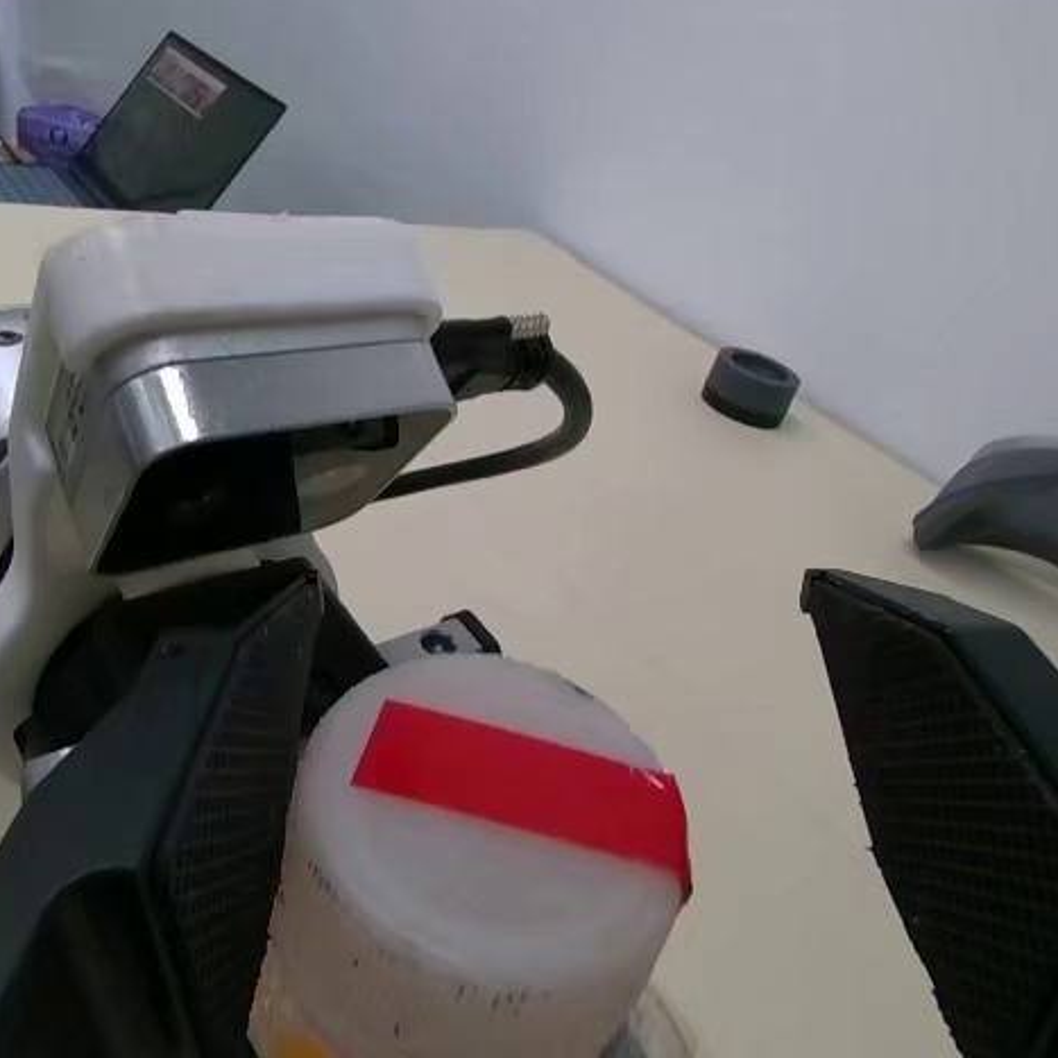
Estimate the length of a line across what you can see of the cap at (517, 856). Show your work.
Actual size: about 4.4 cm
Endpoints: (286, 856), (685, 856)
Size in pixels = 685 - 286 = 399 px
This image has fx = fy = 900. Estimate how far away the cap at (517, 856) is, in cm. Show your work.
Distance from the camera = focal length * actual size / size in pixels = 900 * 4.4 / 399 = 9.9 cm
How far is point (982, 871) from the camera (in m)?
0.070
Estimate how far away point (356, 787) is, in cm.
9.5
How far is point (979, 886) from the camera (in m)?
0.070
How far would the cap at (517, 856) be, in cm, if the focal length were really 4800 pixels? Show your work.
Distance from the camera = focal length * actual size / size in pixels = 4800 * 4.4 / 399 = 52.9 cm
